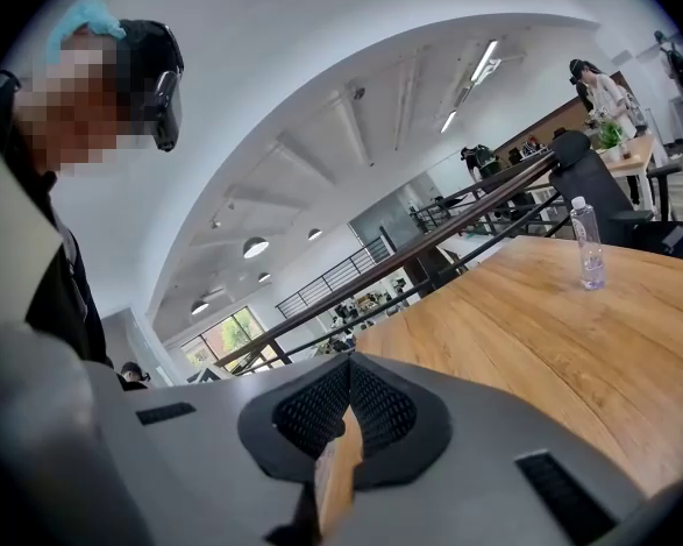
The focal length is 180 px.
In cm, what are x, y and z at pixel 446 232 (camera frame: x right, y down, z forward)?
(54.8, -21.4, 82.2)

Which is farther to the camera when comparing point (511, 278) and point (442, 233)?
point (442, 233)

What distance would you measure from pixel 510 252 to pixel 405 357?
0.674m

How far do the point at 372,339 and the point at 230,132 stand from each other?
5.016 feet

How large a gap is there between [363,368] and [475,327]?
527 mm

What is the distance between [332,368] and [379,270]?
35.72 inches

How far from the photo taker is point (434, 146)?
458.1cm

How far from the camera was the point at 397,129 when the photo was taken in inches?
149.13

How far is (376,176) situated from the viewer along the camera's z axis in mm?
5136

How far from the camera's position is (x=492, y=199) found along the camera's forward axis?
0.708 m

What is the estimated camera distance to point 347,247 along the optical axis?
559.8cm

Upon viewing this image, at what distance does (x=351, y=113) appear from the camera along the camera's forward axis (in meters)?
2.608

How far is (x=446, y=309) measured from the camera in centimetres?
61.2

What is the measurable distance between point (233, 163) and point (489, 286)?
5.300 ft

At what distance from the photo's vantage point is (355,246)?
555.4cm

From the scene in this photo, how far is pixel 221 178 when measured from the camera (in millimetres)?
1057

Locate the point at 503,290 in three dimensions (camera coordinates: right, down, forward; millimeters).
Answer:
(551, 62, 466)

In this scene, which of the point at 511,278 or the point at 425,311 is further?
the point at 425,311

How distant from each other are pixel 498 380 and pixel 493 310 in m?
0.249

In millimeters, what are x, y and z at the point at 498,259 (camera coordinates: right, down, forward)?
(711, -62, 629)
